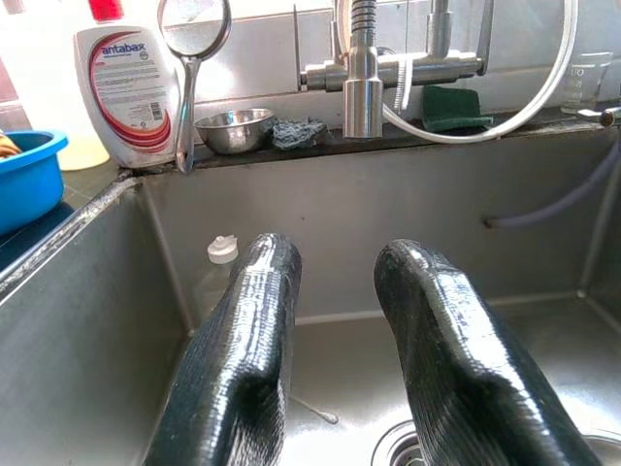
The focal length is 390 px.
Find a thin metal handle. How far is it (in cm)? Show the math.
Position in the image: (184, 145)
Edge pixels: (183, 173), (191, 57)
Size in pixels = √((191 − 183)² + (173 − 57)²) = 116 px
Real size ≈ 11.7 cm
Distance = focal length × real size ÷ size in pixels = 390 × 11.7 ÷ 116 = 39.3 cm
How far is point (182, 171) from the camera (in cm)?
40.7
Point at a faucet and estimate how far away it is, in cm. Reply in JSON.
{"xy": [363, 75], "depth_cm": 22.0}
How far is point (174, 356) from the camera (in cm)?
44.6
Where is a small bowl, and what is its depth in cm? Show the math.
Position in the image: (236, 131)
Edge pixels: (200, 135), (269, 129)
Size in pixels = √((269 − 200)² + (135 − 129)²) = 69 px
Real size ≈ 7.2 cm
Distance = focal length × real size ÷ size in pixels = 390 × 7.2 ÷ 69 = 40.7 cm
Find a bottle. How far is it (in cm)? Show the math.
Position in the image: (128, 80)
Edge pixels: (82, 91), (174, 71)
Size in pixels = √((174 − 82)² + (91 − 71)²) = 94 px
Real size ≈ 8.9 cm
Distance = focal length × real size ÷ size in pixels = 390 × 8.9 ÷ 94 = 36.9 cm
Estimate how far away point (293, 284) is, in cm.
8.2
